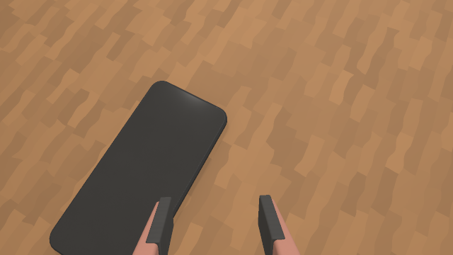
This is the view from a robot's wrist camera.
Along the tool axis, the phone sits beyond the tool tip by 6.9 cm.
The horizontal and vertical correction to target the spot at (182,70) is 2.8 cm left and 5.2 cm up.
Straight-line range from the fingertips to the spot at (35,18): 26.3 cm.
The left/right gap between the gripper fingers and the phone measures 5.6 cm left.
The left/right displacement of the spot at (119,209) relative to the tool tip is 7.0 cm left.
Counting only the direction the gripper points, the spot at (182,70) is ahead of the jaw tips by 13.0 cm.
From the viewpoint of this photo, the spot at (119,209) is 19.0 cm away.
